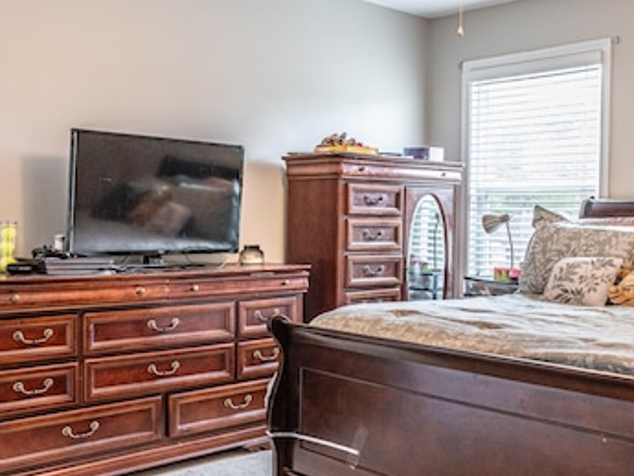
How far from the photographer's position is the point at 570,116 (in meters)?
4.78

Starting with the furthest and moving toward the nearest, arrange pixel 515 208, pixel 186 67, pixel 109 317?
pixel 515 208 → pixel 186 67 → pixel 109 317

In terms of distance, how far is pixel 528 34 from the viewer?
4972 mm

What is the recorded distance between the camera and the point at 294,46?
4.78 metres

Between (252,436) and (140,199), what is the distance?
1322mm

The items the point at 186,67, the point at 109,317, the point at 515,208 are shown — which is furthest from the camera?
the point at 515,208

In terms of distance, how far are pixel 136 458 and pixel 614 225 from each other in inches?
106

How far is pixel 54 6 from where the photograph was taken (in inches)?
150

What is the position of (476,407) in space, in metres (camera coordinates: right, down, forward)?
(0.50, 0.52, 2.35)

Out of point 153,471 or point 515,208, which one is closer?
point 153,471

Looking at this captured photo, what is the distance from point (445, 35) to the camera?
18.1ft

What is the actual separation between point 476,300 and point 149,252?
160cm

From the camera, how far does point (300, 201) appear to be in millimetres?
4629

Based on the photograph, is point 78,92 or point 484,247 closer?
point 78,92

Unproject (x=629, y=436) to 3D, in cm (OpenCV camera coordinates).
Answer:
(83, 53, 197)

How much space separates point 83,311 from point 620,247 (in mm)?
2531

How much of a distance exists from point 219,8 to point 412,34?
1.67 meters

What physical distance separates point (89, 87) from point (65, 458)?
70.8 inches

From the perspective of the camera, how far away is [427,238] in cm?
503

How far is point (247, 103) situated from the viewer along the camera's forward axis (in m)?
4.56

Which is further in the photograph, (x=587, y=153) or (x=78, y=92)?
(x=587, y=153)

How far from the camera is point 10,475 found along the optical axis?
3.18 metres

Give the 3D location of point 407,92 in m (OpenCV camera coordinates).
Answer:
(0.66, -1.05, 5.50)
